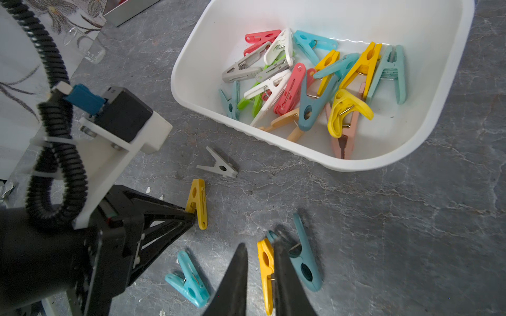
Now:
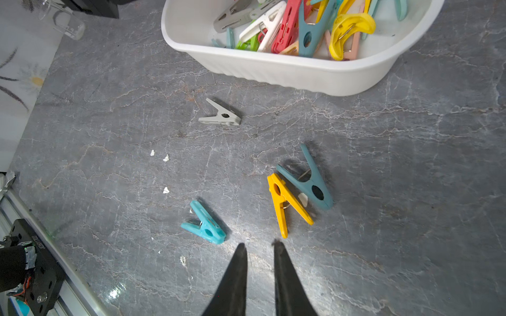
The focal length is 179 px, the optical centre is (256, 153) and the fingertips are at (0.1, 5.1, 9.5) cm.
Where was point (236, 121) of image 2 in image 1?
[233, 175]
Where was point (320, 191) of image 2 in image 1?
[308, 271]
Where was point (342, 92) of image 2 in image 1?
[338, 169]
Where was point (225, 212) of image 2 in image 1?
[212, 270]
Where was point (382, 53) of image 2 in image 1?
[378, 158]
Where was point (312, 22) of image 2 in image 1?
[314, 93]
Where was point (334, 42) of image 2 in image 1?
[333, 119]
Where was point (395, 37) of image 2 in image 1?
[393, 120]
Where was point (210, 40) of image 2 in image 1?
[217, 90]
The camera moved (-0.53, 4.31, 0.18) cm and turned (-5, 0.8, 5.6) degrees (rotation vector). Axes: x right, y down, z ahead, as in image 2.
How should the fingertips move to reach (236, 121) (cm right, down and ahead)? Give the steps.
Same point in image 1: (233, 175)
Lens distortion: small, but non-square pixels can throw off triangulation
Estimated depth ≈ 20.6 cm
Right of the camera ≈ -2.3 cm
Down from the camera ≈ -3.5 cm
From the fingertips = (right, down, depth) − fingertips = (-2.3, -3.5, 20.6) − (0.1, 5.1, 9.5) = (-2.4, -8.6, 11.1) cm
Between the fingers? no
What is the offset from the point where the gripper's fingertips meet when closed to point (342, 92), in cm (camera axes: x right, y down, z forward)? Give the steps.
Same point in image 1: (338, 169)
Lens distortion: small, but non-square pixels can throw off triangulation
Estimated depth ≈ 15.7 cm
Right of the camera ≈ 7.6 cm
Down from the camera ≈ -5.0 cm
From the fingertips = (right, down, depth) − fingertips = (7.6, -5.0, 15.7) − (0.1, 5.1, 9.5) = (7.5, -10.1, 6.2) cm
Between the fingers? no
